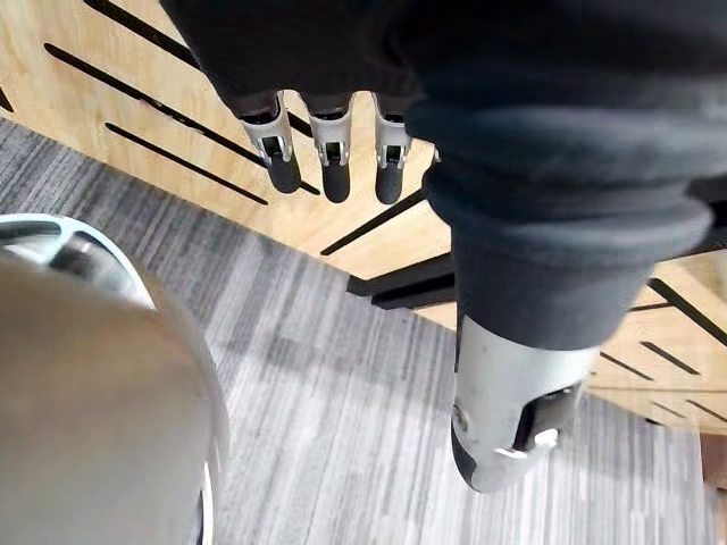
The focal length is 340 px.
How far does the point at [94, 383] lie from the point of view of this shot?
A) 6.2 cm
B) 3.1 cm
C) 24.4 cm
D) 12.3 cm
D

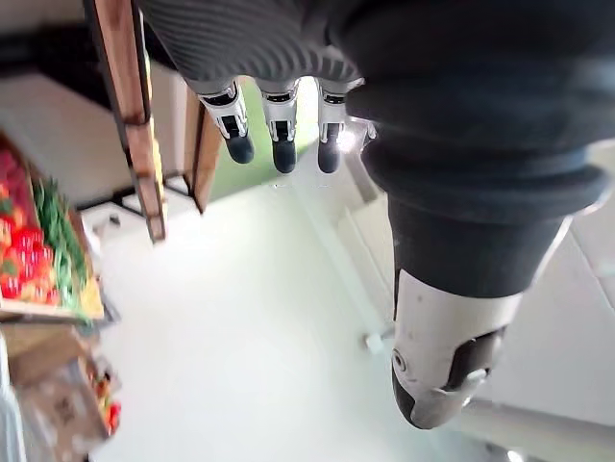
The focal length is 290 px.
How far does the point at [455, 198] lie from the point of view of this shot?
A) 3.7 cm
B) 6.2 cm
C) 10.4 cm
B

